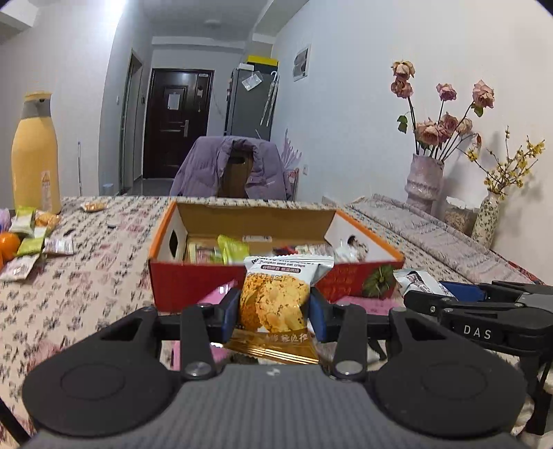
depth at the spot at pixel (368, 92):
1.3 m.
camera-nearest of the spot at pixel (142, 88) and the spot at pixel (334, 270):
The spot at pixel (334, 270).
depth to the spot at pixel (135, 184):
3.8 m.
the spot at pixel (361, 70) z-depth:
1.3 m.
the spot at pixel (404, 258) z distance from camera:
0.3 m.
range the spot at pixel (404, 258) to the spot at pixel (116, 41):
3.2 m.
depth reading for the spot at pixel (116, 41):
1.8 m.
